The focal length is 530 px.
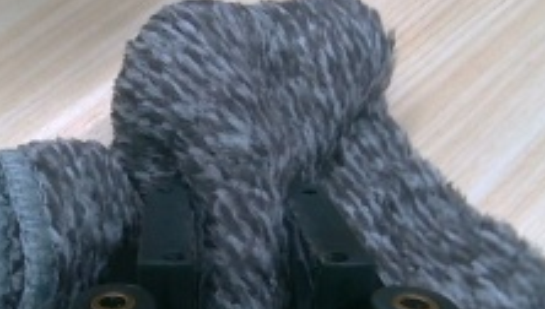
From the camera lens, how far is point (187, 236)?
0.080 meters

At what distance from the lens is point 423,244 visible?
0.102 metres

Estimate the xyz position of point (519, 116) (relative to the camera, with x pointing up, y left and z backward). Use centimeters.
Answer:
(0.9, -6.3, -15.1)

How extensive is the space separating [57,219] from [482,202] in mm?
99

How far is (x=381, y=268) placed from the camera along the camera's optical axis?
0.098m

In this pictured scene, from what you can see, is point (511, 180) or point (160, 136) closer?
point (160, 136)

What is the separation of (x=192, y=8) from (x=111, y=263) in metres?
0.050

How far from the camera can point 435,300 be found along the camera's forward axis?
0.074 meters

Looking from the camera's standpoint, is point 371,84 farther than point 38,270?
Yes

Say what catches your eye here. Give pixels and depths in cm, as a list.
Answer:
- grey cloth [256,96]: 9.8 cm

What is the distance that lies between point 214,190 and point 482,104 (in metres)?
0.092

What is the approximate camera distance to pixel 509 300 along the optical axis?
0.096 metres

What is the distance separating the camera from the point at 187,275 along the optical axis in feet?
0.242

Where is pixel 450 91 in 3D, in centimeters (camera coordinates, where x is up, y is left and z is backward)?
(1.6, -4.6, -15.3)

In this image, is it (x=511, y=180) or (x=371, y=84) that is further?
(x=511, y=180)

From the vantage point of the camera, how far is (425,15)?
16.9 centimetres

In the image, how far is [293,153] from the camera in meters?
0.100

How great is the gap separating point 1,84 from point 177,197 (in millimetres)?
75
